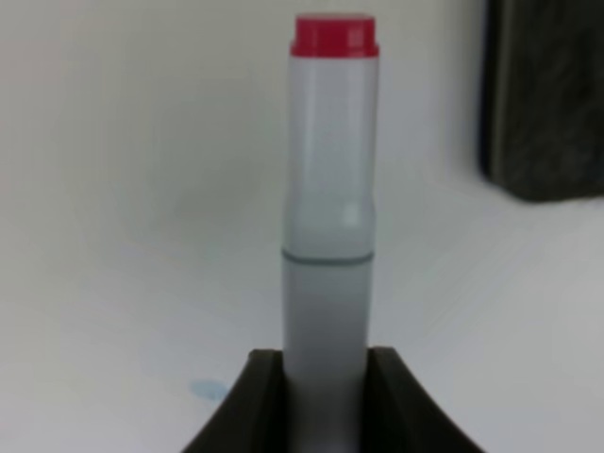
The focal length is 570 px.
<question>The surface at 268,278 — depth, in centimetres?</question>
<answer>about 14.3 cm</answer>
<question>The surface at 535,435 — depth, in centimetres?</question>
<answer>about 16.4 cm</answer>
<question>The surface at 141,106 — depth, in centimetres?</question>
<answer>about 12.7 cm</answer>
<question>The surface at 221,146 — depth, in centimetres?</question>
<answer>about 13.0 cm</answer>
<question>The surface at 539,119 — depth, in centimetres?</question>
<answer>about 13.2 cm</answer>
